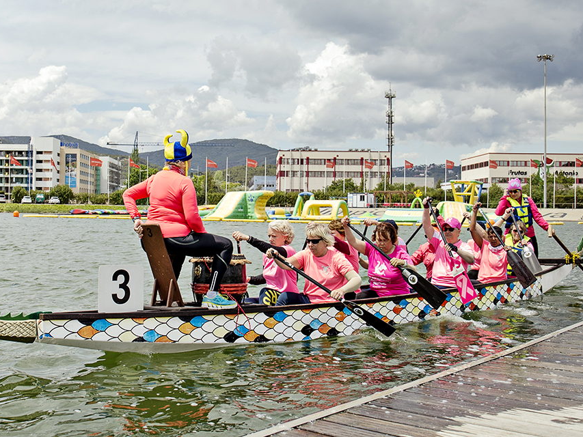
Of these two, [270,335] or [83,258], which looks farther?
[83,258]

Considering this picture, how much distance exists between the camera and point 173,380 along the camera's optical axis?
222 inches

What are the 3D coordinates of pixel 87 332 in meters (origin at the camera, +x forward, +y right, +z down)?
(5.30, -1.96, 1.11)

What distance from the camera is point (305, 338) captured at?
6.79m

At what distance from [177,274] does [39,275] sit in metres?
9.61

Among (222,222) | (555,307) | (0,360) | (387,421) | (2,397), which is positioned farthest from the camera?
(222,222)

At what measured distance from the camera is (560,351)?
614cm

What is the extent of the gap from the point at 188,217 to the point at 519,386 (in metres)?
3.42

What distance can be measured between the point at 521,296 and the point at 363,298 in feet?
15.7

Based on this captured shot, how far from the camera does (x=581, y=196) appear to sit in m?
68.9

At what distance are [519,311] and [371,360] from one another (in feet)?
15.2

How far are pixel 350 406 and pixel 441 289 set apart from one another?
4.64m

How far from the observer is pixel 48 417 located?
4.62m

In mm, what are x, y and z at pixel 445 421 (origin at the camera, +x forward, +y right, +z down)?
(3977, 1062, 1405)

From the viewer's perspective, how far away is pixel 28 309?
32.2ft

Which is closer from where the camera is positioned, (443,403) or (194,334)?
(443,403)

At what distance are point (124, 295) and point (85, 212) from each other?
180 feet

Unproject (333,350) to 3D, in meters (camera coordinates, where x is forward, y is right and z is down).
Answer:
(6.84, 0.51, 1.59)

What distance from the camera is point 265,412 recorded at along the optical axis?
15.8ft

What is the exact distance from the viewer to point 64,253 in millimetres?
19578

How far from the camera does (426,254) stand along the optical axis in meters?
9.01

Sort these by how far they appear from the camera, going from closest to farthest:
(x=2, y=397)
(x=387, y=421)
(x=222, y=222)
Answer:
(x=387, y=421)
(x=2, y=397)
(x=222, y=222)
